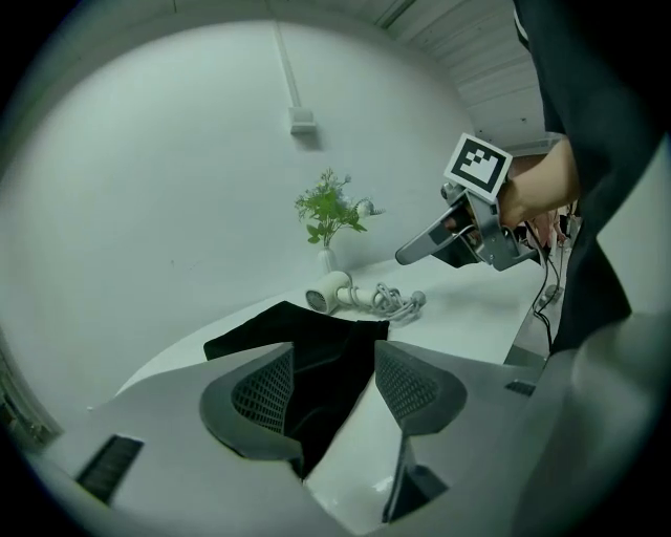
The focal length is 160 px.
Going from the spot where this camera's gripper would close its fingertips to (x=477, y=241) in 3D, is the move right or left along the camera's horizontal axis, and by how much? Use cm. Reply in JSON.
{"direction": "right", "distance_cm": 17.5}

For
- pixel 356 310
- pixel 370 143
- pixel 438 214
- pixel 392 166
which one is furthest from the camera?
pixel 438 214

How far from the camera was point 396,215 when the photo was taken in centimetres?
71.7

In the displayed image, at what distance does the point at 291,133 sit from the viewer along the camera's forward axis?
0.466m

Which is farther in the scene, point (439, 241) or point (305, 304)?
point (305, 304)

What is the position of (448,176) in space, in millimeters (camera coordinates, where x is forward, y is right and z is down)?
(147, 130, -105)

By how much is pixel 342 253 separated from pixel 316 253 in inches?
4.23

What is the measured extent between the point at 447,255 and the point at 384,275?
0.294 metres

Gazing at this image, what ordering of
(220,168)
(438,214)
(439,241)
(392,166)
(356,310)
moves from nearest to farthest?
1. (439,241)
2. (356,310)
3. (220,168)
4. (392,166)
5. (438,214)

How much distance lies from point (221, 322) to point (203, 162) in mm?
521

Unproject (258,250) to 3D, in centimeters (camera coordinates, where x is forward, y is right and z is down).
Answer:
(49.2, -25.8, -5.6)

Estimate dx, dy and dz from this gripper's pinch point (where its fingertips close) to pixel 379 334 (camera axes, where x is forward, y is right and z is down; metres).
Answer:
(0.133, 0.062, 0.057)

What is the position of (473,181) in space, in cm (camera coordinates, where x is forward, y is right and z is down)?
(12.9, 15.1, -9.4)

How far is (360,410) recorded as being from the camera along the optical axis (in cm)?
14.5

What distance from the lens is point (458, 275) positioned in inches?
14.80

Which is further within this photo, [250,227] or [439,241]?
[250,227]

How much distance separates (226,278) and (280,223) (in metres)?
0.255

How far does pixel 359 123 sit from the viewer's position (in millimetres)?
565

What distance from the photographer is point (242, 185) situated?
1.433ft

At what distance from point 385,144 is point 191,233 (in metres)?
0.885

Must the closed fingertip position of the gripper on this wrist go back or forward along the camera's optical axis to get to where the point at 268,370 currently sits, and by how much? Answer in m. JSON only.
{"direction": "back", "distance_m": 0.042}

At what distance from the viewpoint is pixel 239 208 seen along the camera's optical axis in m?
0.446

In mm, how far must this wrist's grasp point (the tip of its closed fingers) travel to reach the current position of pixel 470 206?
196

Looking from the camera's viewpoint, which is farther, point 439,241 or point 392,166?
point 392,166

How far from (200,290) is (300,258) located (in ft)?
1.179

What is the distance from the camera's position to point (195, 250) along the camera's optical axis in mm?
405

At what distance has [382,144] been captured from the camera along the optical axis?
0.629 m
